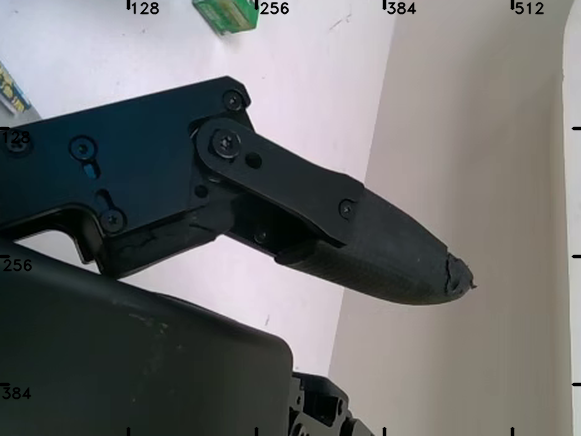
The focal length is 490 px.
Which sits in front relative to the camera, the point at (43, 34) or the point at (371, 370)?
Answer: The point at (43, 34).
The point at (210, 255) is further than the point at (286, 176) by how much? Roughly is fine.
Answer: 22 cm.
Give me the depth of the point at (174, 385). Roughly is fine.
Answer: 7 cm.
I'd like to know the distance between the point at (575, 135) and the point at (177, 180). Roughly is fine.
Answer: 63 cm.
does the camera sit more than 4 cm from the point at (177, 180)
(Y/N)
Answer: Y.
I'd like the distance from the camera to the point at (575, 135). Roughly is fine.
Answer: 60 cm.
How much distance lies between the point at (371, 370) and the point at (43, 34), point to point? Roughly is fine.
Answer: 56 cm.
